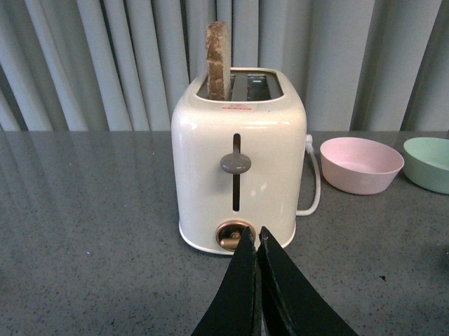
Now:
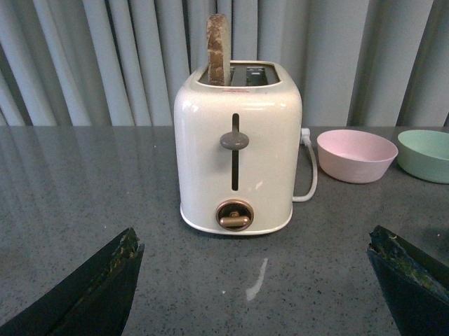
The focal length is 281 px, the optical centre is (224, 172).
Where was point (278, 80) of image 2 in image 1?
[281, 92]
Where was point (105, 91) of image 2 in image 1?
[102, 96]
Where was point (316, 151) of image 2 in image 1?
[318, 159]
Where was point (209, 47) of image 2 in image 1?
[208, 57]
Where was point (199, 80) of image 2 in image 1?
[198, 92]
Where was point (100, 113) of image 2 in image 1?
[97, 117]
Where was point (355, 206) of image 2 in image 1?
[360, 220]
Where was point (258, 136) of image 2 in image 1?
[260, 156]
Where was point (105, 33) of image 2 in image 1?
[101, 37]
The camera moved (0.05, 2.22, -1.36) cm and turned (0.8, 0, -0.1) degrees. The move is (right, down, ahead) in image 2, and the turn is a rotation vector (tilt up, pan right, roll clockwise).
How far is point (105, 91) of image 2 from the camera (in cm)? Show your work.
In image 1: (102, 96)
Lens distortion: small
Corrected for the turn = (102, 96) rotated by (-0.8, 0, 0.1) degrees = (103, 100)
Shift in y = 100 - 91 = 9 px, too small to triangulate
Depth: about 60.0 cm
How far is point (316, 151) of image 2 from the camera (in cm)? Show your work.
In image 1: (318, 159)
Lens distortion: small
Corrected for the turn = (318, 159) rotated by (-0.8, 0, 0.1) degrees = (318, 163)
Shift in y = 163 - 151 = 12 px
Pixels from centre = 163 - 172 = -9 px
Depth = (focal length * move down - pixels from centre * move ahead) / shift = (281 * 2.22 - (-9) * (-1.36)) / 12 = (623.82 - 12.24) / 12 = 611.58 / 12 = 51.0 cm
